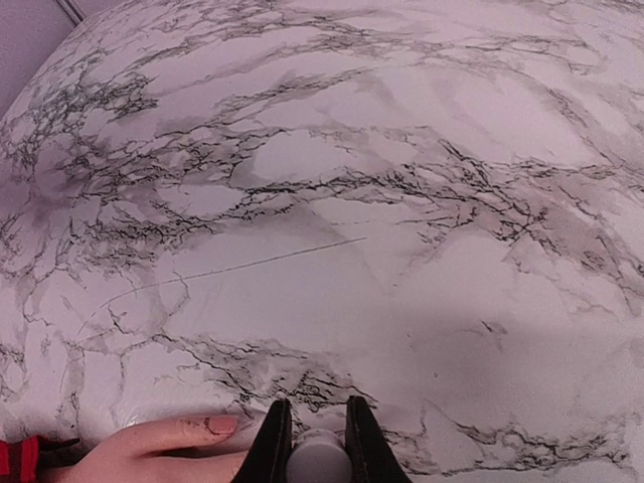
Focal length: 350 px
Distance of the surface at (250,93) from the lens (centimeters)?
about 26.3 centimeters
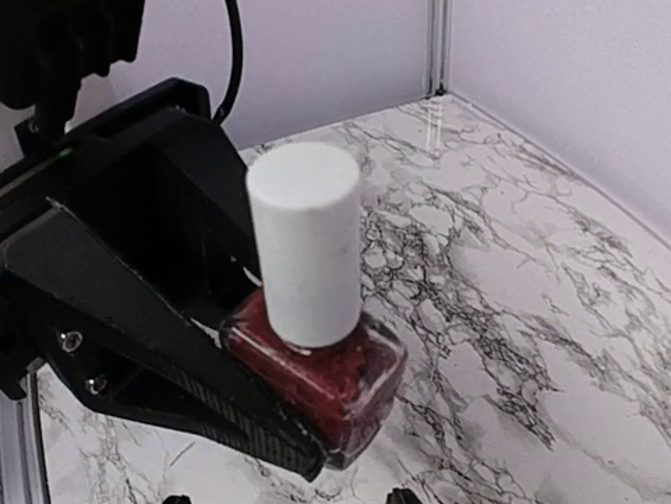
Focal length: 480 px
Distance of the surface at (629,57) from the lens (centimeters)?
about 49.8 centimeters
